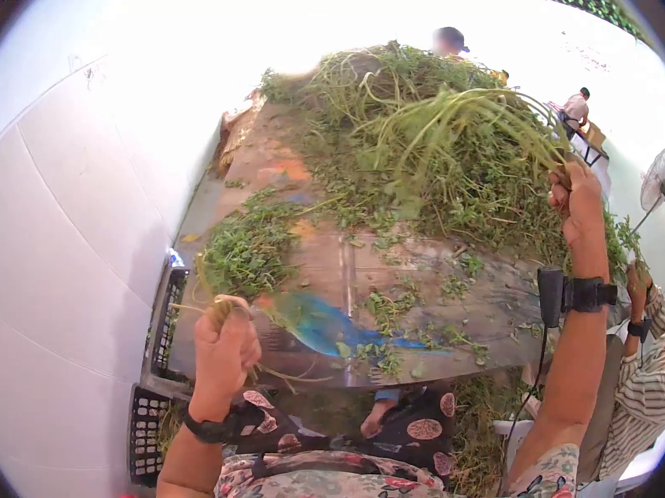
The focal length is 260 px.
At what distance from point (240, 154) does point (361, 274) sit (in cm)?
39.3

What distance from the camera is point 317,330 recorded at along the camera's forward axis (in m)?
0.306

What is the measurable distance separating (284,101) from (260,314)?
642mm

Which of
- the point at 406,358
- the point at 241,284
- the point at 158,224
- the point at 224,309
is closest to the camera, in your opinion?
the point at 224,309

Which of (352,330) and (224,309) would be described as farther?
(352,330)

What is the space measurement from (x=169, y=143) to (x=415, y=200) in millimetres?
1418

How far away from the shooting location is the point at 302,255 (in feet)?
1.210

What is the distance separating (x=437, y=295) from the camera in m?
0.349

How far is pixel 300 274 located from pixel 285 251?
4.0cm

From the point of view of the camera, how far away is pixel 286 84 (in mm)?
662

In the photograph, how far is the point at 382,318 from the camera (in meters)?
0.320

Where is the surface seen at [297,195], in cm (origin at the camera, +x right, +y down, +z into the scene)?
(-6.2, -9.5, 44.5)

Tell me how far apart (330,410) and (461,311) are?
75.9 centimetres

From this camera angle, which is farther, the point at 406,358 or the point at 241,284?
the point at 241,284

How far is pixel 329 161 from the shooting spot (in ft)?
1.647

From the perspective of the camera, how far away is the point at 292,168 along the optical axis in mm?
493

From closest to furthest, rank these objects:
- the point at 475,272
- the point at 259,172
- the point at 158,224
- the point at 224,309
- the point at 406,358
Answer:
the point at 224,309, the point at 406,358, the point at 475,272, the point at 259,172, the point at 158,224

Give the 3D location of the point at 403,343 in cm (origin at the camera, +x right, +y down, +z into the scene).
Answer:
(9.2, 12.1, 30.3)

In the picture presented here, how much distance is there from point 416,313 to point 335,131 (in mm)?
435

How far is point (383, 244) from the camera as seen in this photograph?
396 millimetres

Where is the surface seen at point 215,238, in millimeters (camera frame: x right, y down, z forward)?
(-182, -18, 370)

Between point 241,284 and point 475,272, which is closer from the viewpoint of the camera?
point 241,284

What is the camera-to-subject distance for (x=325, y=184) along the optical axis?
0.463 m
